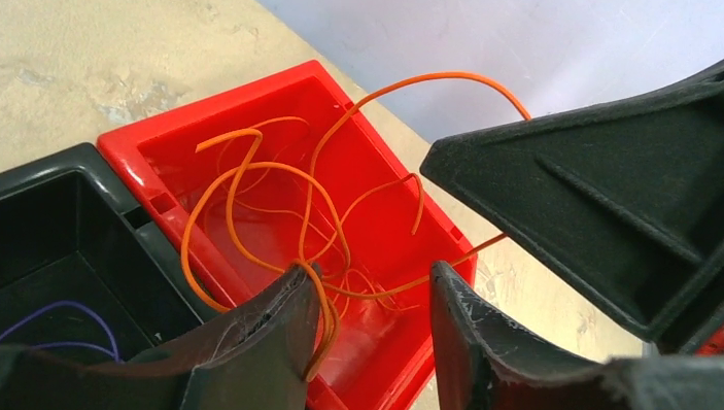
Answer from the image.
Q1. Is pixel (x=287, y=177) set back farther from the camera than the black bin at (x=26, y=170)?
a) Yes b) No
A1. a) Yes

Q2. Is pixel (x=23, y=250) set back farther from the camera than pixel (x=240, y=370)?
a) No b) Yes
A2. b) Yes

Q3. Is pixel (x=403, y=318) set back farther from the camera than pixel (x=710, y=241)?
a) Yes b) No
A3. a) Yes

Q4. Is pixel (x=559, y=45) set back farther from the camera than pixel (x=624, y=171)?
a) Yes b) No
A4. a) Yes

